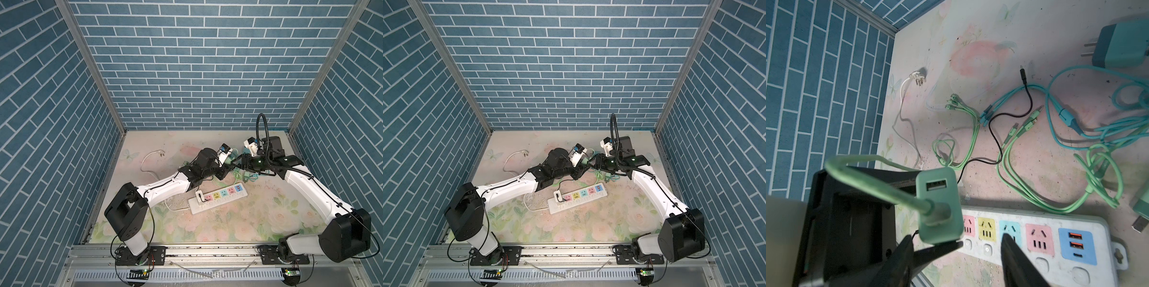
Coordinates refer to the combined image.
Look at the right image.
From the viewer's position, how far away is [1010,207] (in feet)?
0.930

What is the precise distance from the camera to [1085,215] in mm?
210

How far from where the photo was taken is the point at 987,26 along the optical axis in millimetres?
368

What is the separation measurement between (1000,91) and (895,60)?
52.7 centimetres

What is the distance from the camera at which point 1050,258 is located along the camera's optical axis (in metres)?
0.210

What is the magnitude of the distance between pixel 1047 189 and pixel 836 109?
73.0 centimetres

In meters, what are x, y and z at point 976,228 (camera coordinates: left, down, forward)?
(-0.034, 0.144, 0.287)

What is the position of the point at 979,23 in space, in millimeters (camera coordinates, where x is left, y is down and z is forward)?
(-51, -257, 385)

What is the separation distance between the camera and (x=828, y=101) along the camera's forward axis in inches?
23.41

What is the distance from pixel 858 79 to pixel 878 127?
0.644ft

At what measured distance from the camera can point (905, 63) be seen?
60.0cm

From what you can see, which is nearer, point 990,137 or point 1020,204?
point 1020,204

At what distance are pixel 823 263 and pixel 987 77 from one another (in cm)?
35.6

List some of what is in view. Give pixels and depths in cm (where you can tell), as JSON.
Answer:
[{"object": "black lead", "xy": [997, 138], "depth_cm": 31.8}, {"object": "block", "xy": [939, 206]}, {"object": "white power strip", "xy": [1044, 238], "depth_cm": 21.8}, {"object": "teal charger", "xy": [1123, 47], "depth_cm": 19.7}]

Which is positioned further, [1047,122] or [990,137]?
[990,137]

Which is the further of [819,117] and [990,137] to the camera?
[819,117]

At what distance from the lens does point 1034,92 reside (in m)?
0.282

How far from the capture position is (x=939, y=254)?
104 mm
